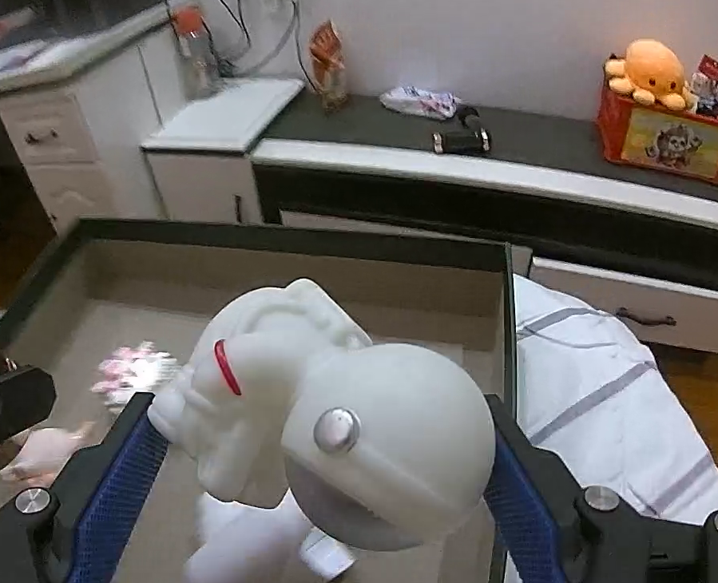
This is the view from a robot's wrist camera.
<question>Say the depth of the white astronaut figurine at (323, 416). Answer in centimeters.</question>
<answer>8.3</answer>
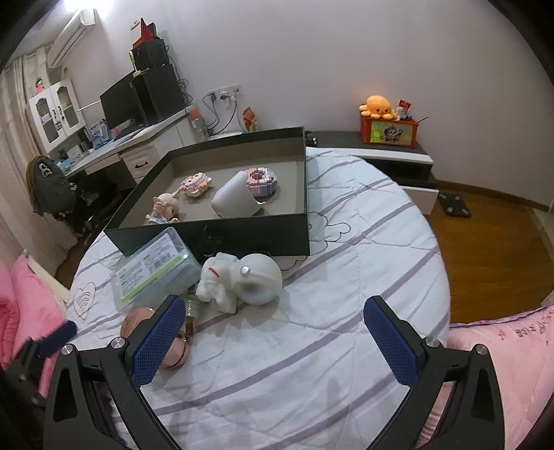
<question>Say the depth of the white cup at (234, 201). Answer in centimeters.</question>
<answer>24.0</answer>
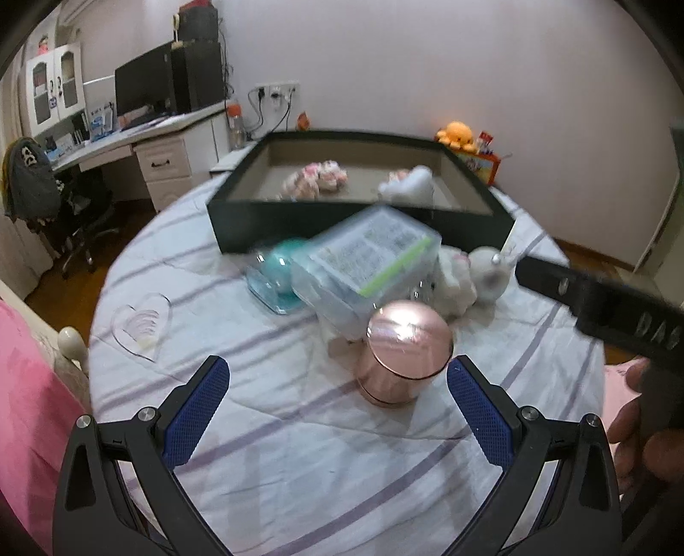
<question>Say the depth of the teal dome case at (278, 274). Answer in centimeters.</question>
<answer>19.3</answer>
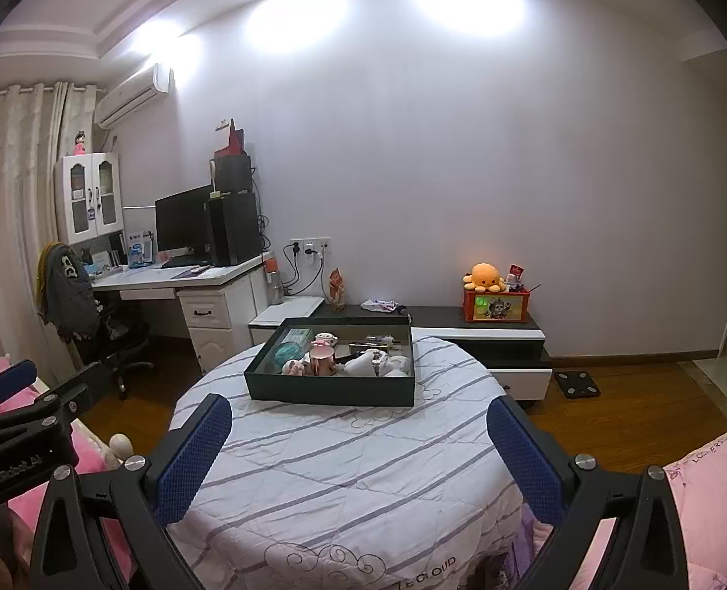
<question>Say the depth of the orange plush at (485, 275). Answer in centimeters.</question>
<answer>140.3</answer>
